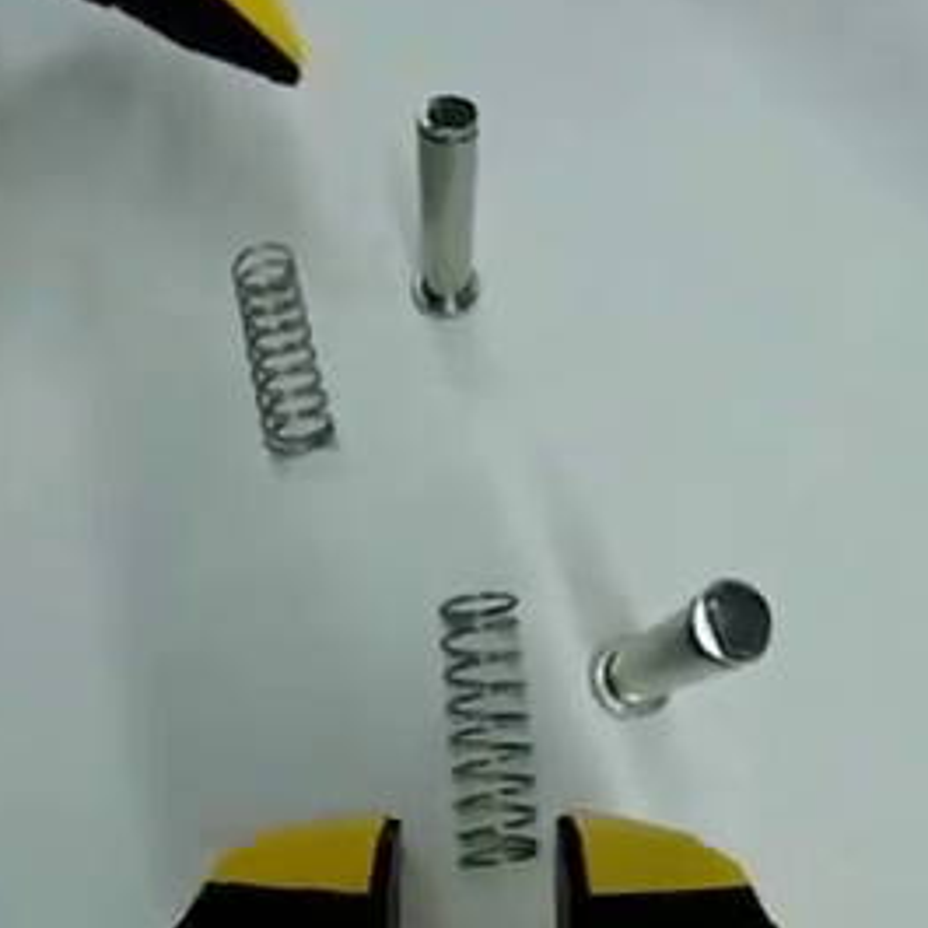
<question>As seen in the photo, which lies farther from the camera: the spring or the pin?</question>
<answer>spring</answer>
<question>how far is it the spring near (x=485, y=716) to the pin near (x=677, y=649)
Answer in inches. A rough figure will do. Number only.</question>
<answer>2</answer>
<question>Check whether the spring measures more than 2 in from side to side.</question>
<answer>nope</answer>
